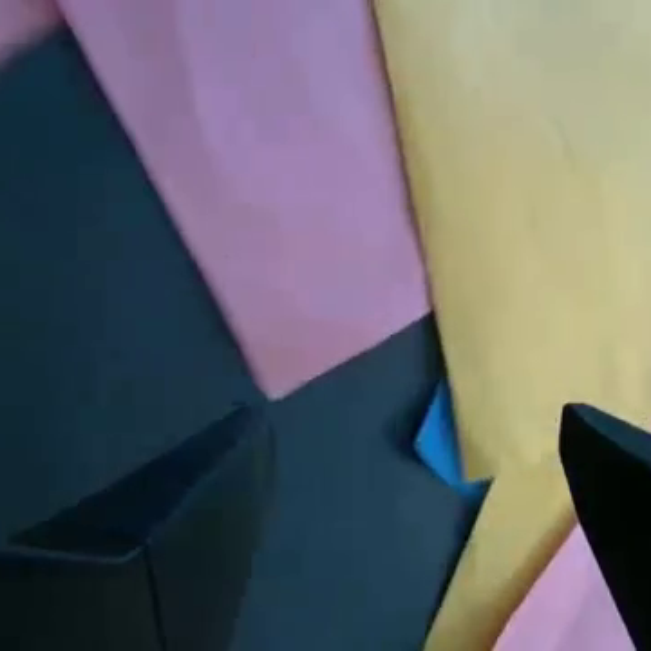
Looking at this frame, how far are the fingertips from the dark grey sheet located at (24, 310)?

I estimate 10.1 centimetres.

